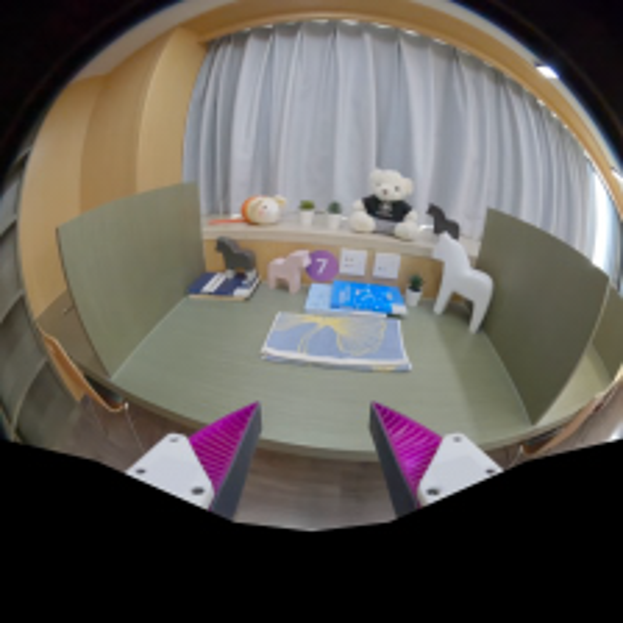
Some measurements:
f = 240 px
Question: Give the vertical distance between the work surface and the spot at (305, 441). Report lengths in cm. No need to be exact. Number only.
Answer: 0

